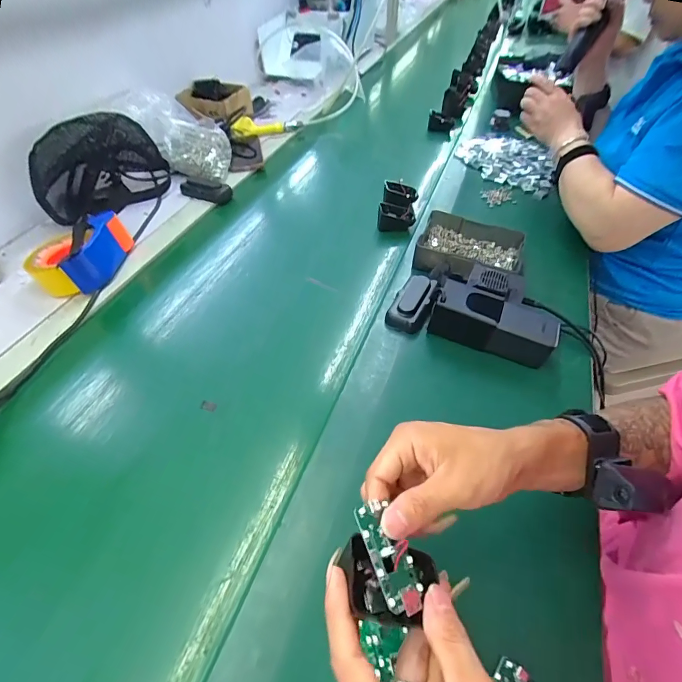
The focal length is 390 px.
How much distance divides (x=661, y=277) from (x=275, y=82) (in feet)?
4.104

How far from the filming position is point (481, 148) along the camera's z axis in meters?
0.910

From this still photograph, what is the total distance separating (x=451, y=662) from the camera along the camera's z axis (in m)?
0.202

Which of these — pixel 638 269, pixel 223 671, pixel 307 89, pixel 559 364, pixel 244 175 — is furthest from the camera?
pixel 307 89

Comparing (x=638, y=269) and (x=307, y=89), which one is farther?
(x=307, y=89)

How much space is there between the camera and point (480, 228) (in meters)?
0.668

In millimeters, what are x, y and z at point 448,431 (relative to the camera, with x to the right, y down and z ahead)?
(78, 66, 283)

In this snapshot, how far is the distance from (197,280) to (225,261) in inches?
2.33

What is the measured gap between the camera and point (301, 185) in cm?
135.6

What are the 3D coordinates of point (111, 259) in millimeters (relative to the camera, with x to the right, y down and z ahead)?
(-379, -134, 644)

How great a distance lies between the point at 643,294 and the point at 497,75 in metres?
0.857

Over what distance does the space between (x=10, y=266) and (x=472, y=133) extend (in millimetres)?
1165

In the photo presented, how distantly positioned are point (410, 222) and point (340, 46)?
752 millimetres

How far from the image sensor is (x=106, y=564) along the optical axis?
25.51 inches

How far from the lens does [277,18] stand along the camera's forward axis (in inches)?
48.72

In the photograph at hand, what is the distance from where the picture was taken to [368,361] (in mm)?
516

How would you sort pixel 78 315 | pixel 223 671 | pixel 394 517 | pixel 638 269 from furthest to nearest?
pixel 638 269 > pixel 78 315 > pixel 223 671 > pixel 394 517

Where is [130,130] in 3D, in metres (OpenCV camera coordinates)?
(-0.420, -0.419, 0.774)

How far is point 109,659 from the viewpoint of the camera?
559 mm

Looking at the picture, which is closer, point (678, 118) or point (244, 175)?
point (678, 118)

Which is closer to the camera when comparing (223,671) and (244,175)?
(223,671)

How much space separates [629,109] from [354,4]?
3.226 ft

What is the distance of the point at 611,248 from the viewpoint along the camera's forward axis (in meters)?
0.648
